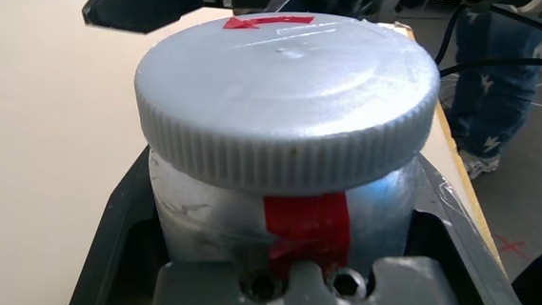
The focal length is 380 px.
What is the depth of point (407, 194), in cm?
7.6
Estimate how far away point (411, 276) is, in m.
0.06
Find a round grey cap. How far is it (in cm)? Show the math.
Pixel: (288, 104)
Edge pixels: (138, 104), (435, 104)
Size in the image = 435 − 138 = 297 px
True size ≈ 5.5 cm
Depth = focal length × true size ÷ size in the image = 380 × 5.5 ÷ 297 = 7.0 cm
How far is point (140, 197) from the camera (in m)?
0.09
